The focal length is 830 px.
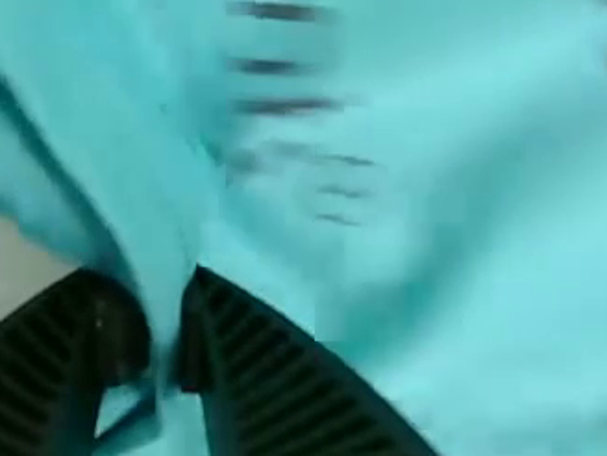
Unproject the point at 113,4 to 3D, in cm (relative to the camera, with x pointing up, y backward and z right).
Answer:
(3.3, -12.1, -2.8)

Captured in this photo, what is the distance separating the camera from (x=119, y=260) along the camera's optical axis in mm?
127

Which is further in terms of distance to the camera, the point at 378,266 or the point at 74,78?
the point at 378,266

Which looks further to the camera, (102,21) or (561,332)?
(561,332)

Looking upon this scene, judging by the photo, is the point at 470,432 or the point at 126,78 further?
the point at 470,432

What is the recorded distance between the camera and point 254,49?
5.07 inches

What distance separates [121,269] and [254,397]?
0.121 feet

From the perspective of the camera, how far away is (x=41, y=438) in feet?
0.301

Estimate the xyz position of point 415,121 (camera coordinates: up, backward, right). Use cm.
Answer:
(1.7, -13.9, 1.8)

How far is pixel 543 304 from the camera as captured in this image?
0.159 metres

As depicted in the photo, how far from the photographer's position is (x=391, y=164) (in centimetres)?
14.3

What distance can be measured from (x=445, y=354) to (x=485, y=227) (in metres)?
0.026

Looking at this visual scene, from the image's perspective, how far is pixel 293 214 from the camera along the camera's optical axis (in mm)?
145

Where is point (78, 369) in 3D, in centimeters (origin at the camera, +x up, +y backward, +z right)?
(-1.8, -10.5, -2.8)

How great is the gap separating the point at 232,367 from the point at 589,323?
0.083 metres

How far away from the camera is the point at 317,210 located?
0.145 meters

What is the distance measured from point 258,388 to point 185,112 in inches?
1.98

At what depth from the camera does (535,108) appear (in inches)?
5.52

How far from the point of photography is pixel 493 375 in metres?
0.165

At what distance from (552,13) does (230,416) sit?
0.080 meters

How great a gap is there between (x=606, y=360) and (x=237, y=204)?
7.7 cm
